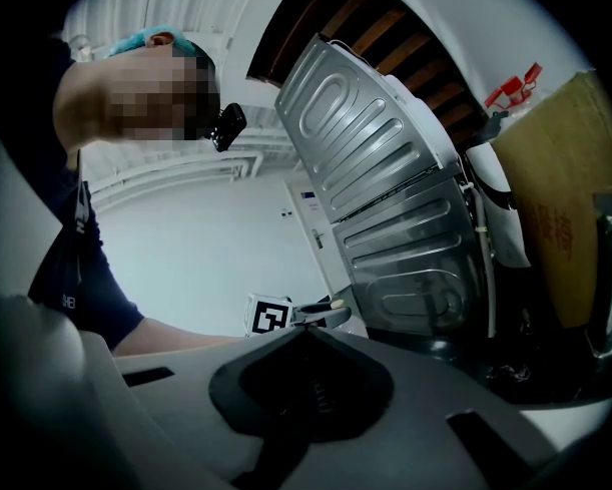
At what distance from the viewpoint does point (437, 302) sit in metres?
0.384

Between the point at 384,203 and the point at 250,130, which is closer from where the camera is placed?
the point at 384,203

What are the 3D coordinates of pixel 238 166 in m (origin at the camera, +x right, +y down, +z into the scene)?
(-0.929, -1.086, 1.877)

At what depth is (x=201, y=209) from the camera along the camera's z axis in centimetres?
170.0

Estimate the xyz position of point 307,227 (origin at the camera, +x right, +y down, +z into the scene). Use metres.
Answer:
(0.015, -0.271, 2.396)

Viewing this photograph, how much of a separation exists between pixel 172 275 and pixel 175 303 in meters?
0.318

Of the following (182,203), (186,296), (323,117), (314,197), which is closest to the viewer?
(323,117)

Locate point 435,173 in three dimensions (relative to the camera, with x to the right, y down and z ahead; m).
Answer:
(0.348, -0.195, 0.313)

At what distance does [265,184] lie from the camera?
2233 millimetres

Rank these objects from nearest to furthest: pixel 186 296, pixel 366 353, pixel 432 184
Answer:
pixel 366 353 < pixel 432 184 < pixel 186 296

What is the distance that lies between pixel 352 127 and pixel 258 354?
641mm

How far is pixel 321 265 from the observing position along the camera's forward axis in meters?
2.357

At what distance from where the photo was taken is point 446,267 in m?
0.349

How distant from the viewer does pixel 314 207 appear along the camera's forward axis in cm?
256.4

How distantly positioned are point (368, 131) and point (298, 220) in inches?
77.51

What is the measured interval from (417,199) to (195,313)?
2.084m

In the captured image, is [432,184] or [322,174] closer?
[432,184]

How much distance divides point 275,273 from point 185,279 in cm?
110.9

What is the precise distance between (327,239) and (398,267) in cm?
205.5

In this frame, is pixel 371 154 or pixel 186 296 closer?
pixel 371 154

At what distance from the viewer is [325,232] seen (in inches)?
100.16

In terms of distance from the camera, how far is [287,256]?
2127 millimetres

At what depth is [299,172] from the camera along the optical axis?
2.619 m
